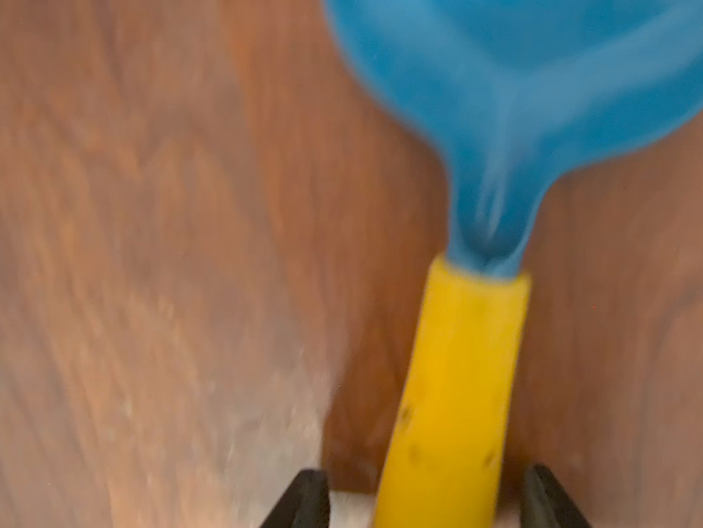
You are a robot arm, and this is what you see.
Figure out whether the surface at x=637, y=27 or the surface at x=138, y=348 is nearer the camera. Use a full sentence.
Weighing the surface at x=138, y=348 against the surface at x=637, y=27 for camera distance, the nearer is the surface at x=637, y=27.
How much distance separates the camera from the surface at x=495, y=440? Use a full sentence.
The distance from the camera to the surface at x=495, y=440 is 0.077 m.
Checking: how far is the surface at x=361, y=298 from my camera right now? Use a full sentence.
The camera sees the surface at x=361, y=298 at a depth of 0.091 m.
